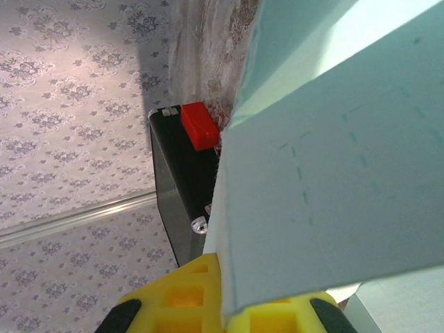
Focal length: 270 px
> Please estimate how far the black case at x=172, y=188 lies from point x=167, y=162.
A) 7.6 cm
B) 3.5 cm
C) 16.4 cm
D) 35.2 cm
B
> Distance from camera to point x=47, y=110 minus distance to point x=167, y=162: what is it?
A) 27.9 cm
B) 55.1 cm
C) 14.1 cm
C
> How far back is point x=71, y=117 relative to the black case at x=172, y=188, as seen by the camera?
A) 34.2 cm
B) 68.1 cm
C) 135.6 cm
D) 17.2 cm
D
> farther from camera: point x=221, y=63 or point x=233, y=244?
A) point x=221, y=63
B) point x=233, y=244
A
